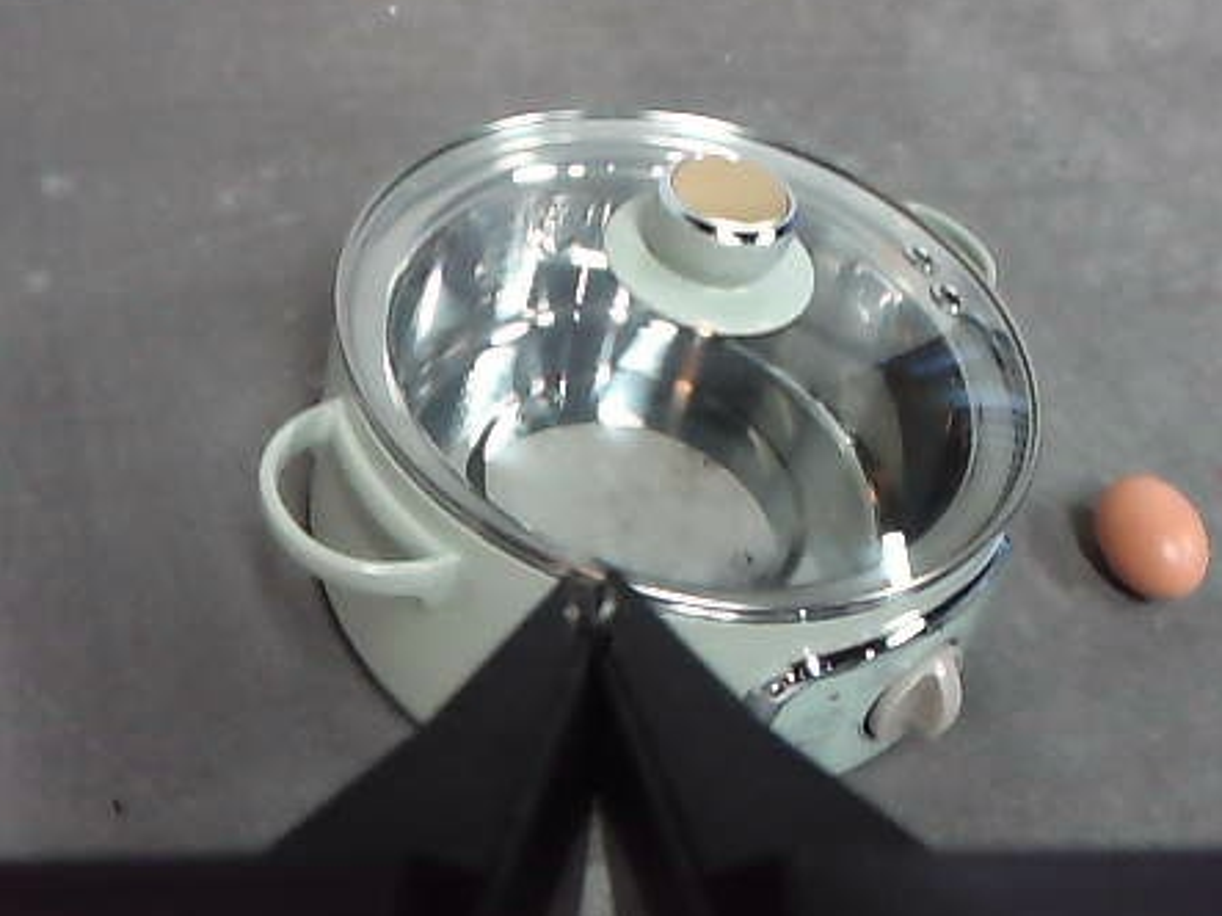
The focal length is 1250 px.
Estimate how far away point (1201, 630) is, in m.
0.54
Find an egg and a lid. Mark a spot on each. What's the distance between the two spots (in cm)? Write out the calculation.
Egg: at (1151, 531), depth ~ 53.4 cm
Lid: at (765, 412), depth ~ 51.2 cm
Offset across the image ~ 17.4 cm
Depth offset = 53.4 - 51.2 = 2.2 cm
Distance = sqrt(offset across the image**2 + depth offset**2) = sqrt(17.4**2 + 2.2**2) = 17.5 cm
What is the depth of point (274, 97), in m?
0.69
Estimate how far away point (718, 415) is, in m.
0.52
